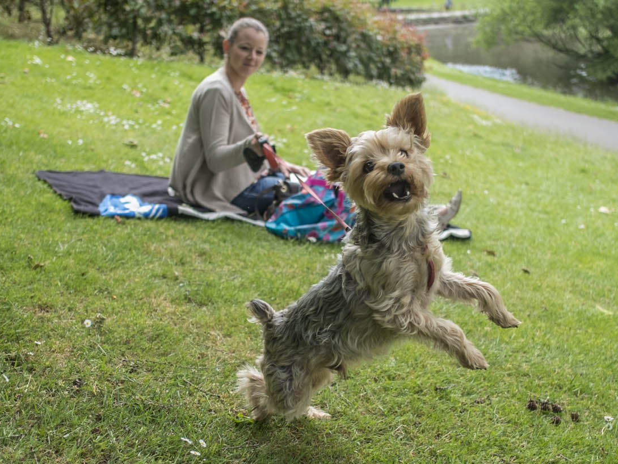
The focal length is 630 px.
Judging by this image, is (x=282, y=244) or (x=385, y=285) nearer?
(x=385, y=285)

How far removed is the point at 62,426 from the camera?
11.9 feet

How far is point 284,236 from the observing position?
6763mm

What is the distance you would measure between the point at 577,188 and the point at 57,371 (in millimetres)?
9636

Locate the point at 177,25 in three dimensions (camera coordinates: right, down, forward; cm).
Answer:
(-322, -509, 1577)

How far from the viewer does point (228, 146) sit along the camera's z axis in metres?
6.34

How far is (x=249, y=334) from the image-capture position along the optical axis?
484 cm

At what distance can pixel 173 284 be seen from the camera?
5.41 metres

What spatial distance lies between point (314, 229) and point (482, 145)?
7894mm

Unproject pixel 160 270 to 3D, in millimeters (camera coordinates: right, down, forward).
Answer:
(-1296, 337, 5591)

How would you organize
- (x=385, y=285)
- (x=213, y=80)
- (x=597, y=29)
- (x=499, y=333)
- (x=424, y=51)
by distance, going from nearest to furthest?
(x=385, y=285)
(x=499, y=333)
(x=213, y=80)
(x=424, y=51)
(x=597, y=29)

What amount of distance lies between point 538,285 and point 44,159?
239 inches

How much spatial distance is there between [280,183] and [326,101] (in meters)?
7.84

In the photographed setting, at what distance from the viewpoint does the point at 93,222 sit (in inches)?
254

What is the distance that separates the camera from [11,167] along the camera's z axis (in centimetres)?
743

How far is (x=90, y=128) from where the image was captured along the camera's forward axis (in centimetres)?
986

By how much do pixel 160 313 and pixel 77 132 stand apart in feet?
18.4

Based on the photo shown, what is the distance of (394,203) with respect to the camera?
328cm

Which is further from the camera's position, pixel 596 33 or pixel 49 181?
pixel 596 33

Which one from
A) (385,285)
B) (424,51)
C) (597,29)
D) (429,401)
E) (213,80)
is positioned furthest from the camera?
(597,29)

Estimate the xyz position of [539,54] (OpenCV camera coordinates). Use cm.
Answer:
(1604, -1236, 4362)

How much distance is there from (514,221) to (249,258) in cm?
414

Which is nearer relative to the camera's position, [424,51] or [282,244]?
[282,244]
